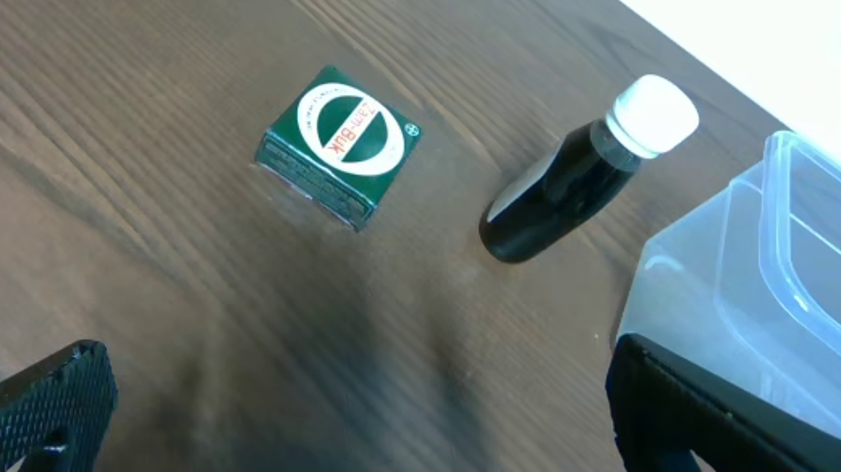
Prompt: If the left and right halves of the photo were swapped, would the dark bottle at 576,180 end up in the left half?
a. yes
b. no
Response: a

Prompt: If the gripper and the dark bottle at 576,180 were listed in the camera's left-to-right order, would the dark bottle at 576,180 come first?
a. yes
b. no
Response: b

